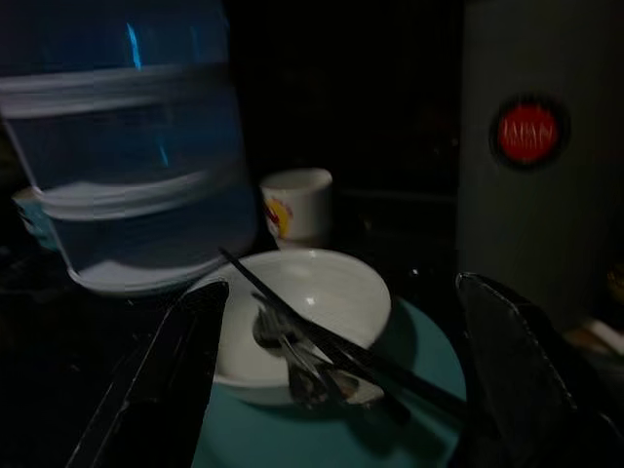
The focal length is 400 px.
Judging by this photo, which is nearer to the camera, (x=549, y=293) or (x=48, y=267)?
(x=549, y=293)

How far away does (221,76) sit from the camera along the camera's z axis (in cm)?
44.4

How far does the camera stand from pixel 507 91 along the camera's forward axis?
0.240m

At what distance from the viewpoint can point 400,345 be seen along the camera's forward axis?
0.305 meters

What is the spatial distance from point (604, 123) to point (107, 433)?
0.287 m

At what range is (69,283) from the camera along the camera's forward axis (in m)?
0.496

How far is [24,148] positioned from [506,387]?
0.465 meters

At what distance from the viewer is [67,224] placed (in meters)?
0.435

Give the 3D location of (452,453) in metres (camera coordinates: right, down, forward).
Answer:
(0.080, 0.128, 0.223)

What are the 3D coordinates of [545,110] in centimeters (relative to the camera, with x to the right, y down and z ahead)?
(13.9, -7.0, 23.5)

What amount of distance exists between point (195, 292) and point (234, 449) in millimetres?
183

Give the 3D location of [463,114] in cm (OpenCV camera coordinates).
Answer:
(10.1, -7.6, 26.5)

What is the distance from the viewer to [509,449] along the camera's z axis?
0.076 meters

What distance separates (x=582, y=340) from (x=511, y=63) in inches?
8.04

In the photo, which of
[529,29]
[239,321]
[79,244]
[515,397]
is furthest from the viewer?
[79,244]

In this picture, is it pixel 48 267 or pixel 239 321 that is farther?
pixel 48 267

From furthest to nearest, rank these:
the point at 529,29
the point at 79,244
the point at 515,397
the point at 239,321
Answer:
1. the point at 79,244
2. the point at 239,321
3. the point at 529,29
4. the point at 515,397

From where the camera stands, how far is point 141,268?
17.27 inches

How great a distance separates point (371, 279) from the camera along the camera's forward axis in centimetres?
31.5

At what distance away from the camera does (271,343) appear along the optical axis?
30.4 cm

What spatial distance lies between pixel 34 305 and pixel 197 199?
232mm

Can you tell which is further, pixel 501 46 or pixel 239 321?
pixel 239 321

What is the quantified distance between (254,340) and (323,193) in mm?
199
